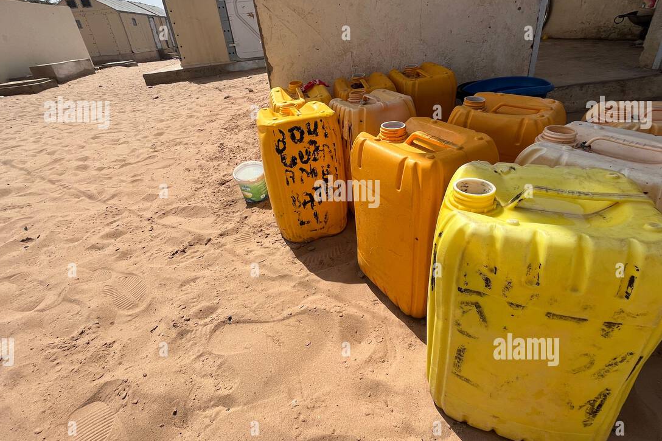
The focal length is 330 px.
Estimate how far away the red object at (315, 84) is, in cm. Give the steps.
Edges: (301, 88), (328, 84)
True size ≈ 22.8 cm
Apparent size = √((328 - 301)² + (88 - 84)²) = 27 px
Distance = focal length · true size / apparent size = 330 · 22.8 / 27 = 278.7 cm
